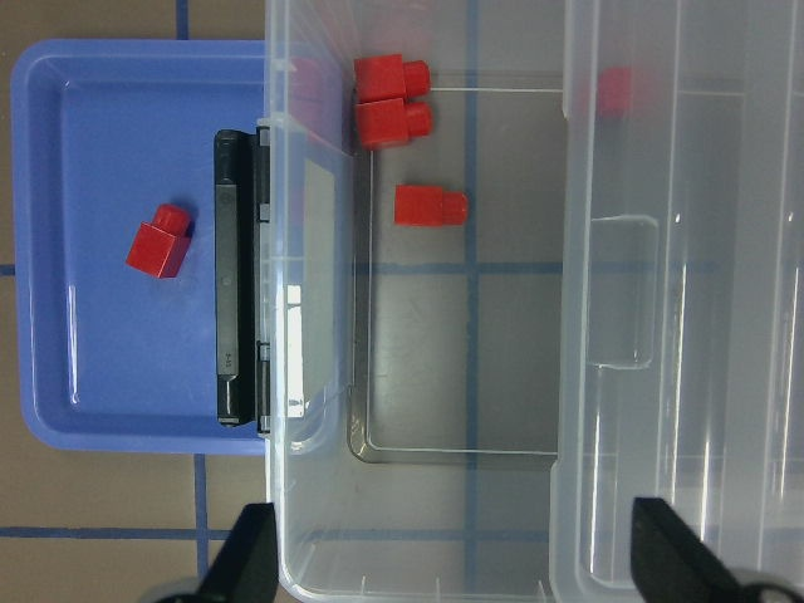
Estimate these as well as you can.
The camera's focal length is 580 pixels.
Starting from the current fingertip position, how should the arm move in the gripper frame to reach the small bright red plastic block at (383, 78), in cm? Reply in plain English.
Answer:
Expressed in the hand's own frame, the displacement to the small bright red plastic block at (383, 78) is 3.1 cm to the left, 19.5 cm up and 30.6 cm forward.
